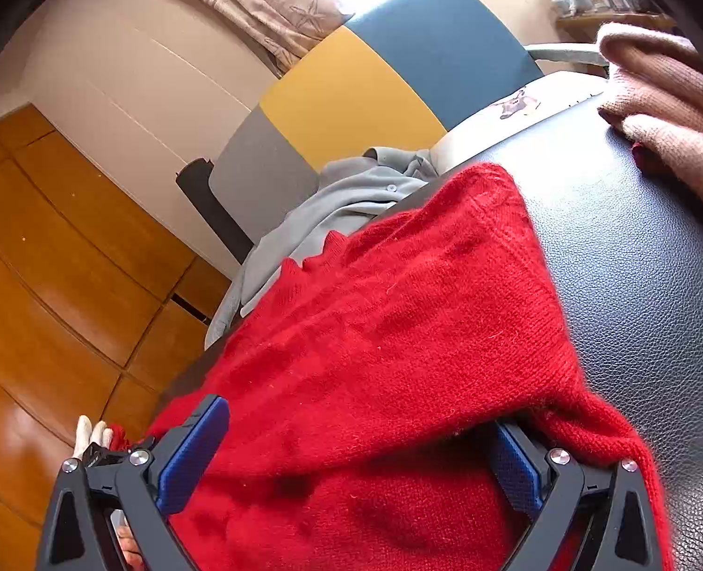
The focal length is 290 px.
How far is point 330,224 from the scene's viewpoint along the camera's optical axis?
63.2 centimetres

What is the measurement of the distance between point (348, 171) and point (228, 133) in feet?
2.19

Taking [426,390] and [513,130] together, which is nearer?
[426,390]

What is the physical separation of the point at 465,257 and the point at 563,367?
0.08 m

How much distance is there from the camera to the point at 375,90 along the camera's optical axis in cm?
64.7

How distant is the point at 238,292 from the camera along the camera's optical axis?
0.86 metres

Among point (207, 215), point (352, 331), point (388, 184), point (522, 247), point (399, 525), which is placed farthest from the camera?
point (207, 215)

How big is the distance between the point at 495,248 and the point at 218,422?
0.479ft

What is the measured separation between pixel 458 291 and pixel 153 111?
1446 mm

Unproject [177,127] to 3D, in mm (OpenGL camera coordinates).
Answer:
(-750, 715, -955)

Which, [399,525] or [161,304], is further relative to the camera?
[161,304]

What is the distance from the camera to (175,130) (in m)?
0.96

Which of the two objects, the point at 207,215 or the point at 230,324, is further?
the point at 207,215

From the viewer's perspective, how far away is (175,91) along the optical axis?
0.85 meters

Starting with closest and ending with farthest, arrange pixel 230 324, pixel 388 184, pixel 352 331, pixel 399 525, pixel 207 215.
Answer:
pixel 399 525, pixel 352 331, pixel 388 184, pixel 230 324, pixel 207 215

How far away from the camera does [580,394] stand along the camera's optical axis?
0.212ft

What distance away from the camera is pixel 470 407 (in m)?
0.09

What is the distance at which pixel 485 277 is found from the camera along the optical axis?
0.401ft

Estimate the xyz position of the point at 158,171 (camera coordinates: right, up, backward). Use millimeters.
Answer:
(-915, 572, -1082)

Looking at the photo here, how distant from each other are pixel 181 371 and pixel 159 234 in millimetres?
724

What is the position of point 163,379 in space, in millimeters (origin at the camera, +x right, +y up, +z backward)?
(-752, -359, -929)

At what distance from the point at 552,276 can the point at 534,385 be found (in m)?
0.09

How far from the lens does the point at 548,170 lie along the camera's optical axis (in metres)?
0.18
